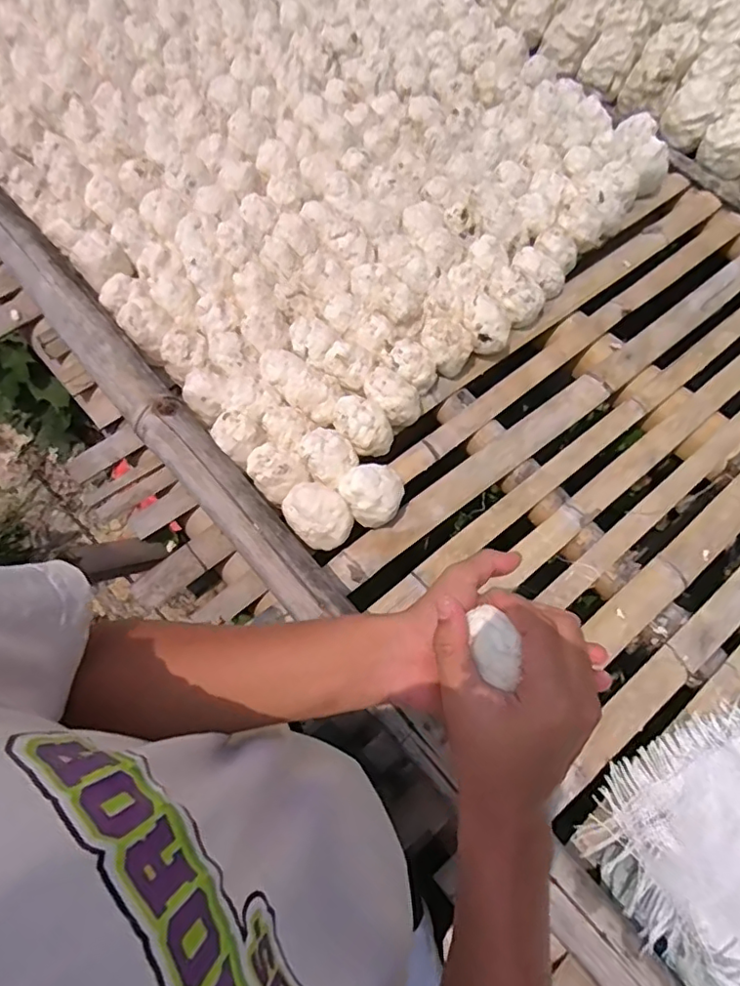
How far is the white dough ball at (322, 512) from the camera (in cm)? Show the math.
Edges: (292, 488), (345, 541)
Real size ≈ 8.7 cm
Size in the image = √((345 - 292)² + (541 - 488)²) = 75 px
Focal length ≈ 560 px
Depth = focal length · real size / size in the image = 560 · 8.7 / 75 = 65.0 cm
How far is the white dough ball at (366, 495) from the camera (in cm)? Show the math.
Edges: (353, 467), (387, 523)
Real size ≈ 7.7 cm
Size in the image = √((387 - 353)² + (523 - 467)²) = 66 px
Depth = focal length · real size / size in the image = 560 · 7.7 / 66 = 65.3 cm
